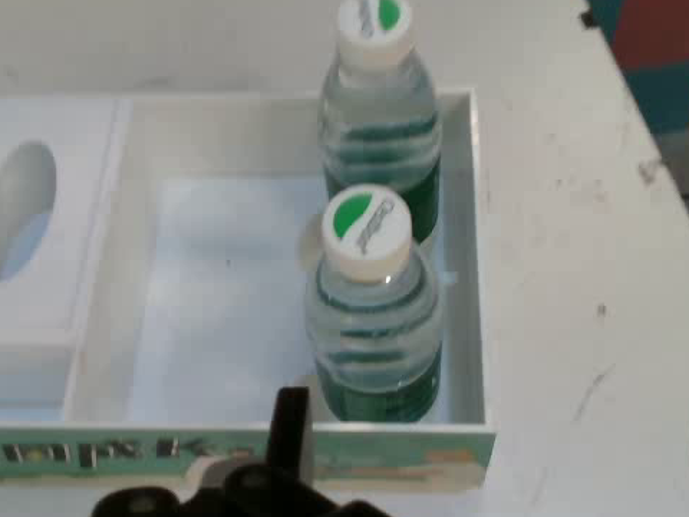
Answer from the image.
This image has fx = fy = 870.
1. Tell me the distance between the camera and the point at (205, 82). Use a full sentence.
Judging by eye, the point at (205, 82) is 23.5 inches from the camera.
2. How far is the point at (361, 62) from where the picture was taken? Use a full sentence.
The picture puts the point at (361, 62) at a depth of 14.2 inches.
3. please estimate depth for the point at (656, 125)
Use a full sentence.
In camera coordinates, the point at (656, 125) has a depth of 47.0 inches.
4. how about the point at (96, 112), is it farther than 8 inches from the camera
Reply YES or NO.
YES
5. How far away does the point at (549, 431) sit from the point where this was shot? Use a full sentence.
The camera is separated from the point at (549, 431) by 18.1 inches.
